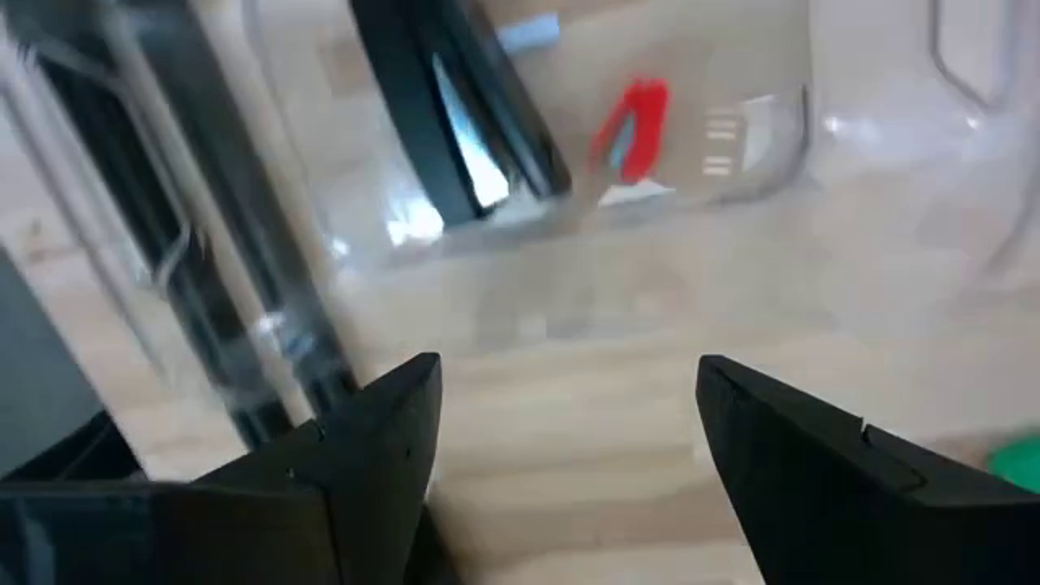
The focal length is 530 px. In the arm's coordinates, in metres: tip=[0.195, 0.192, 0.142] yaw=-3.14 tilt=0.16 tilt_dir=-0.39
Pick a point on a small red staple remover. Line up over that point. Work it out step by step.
Small red staple remover: pixel (632, 127)
Going straight down, the gripper lands at: (592, 251)
Offset right in the image ~ 0.015 m
Offset up in the image ~ 0.055 m
Image right, in the arm's axes = (cos(yaw), sin(yaw)) = (cos(-3.14), sin(-3.14)) = (-1.000, -0.002)
Image up, in the arm's axes = (-sin(yaw), cos(yaw)) = (0.002, -1.000)
Move = offset right * image right + offset up * image up = 0.015 * (-1.000, -0.002) + 0.055 * (0.002, -1.000) = (-0.015, -0.055) m
Target = tip + move = (0.195, 0.192) + (-0.015, -0.055) = (0.180, 0.137) m
Distance to move = sqrt((-0.015)**2 + (-0.055)**2) = 0.057 m
Lined up before moving (within 0.02 m)? 0.057 >= 0.02, so no
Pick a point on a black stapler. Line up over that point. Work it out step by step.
Black stapler: pixel (457, 121)
Going straight down, the gripper lands at: (592, 251)
Offset right in the image ~ -0.053 m
Offset up in the image ~ 0.058 m
Image right, in the arm's axes = (cos(yaw), sin(yaw)) = (cos(-3.14), sin(-3.14)) = (-1.000, -0.002)
Image up, in the arm's axes = (-sin(yaw), cos(yaw)) = (0.002, -1.000)
Move = offset right * image right + offset up * image up = -0.053 * (-1.000, -0.002) + 0.058 * (0.002, -1.000) = (0.053, -0.058) m
Target = tip + move = (0.195, 0.192) + (0.053, -0.058) = (0.248, 0.134) m
Distance to move = sqrt(0.053**2 + (-0.058)**2) = 0.079 m
Lined up before moving (within 0.02 m)? 0.079 >= 0.02, so no
